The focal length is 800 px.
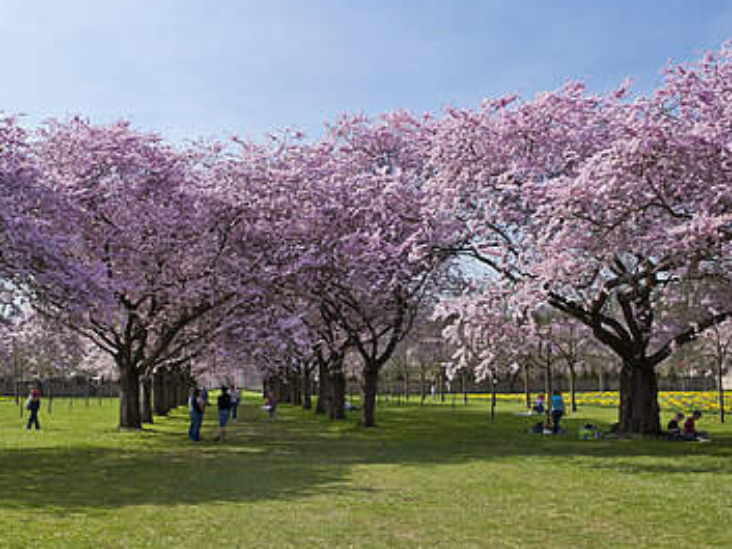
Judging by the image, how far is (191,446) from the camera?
974 inches

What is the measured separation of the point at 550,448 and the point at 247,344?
12465 millimetres

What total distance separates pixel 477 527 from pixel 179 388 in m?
51.5

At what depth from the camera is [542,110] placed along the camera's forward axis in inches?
998

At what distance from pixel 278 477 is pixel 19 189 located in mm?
10816

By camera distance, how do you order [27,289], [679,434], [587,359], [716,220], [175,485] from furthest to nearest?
[587,359], [679,434], [27,289], [716,220], [175,485]

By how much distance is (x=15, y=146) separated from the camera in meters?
23.9

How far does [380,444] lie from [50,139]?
15938mm

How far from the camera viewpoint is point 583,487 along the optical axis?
1573cm

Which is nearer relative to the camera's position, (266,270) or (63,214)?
(63,214)

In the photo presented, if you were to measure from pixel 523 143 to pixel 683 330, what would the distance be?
26.4 feet

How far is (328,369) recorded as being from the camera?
4369cm

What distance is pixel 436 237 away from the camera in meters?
25.7

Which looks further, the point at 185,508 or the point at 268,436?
the point at 268,436

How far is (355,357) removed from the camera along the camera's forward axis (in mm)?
63469

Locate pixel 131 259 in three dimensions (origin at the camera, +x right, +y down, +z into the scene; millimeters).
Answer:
(-8374, -520, 28058)

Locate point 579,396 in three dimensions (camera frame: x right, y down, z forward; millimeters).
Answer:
(19738, 11452, 76385)

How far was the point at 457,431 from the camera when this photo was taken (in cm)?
3190

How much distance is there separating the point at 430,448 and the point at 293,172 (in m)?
11.8

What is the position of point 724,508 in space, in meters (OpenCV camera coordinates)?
(5.73, 3.77, 13.31)

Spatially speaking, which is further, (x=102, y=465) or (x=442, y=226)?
(x=442, y=226)

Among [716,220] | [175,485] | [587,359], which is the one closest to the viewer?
[175,485]

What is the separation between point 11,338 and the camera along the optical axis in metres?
44.7
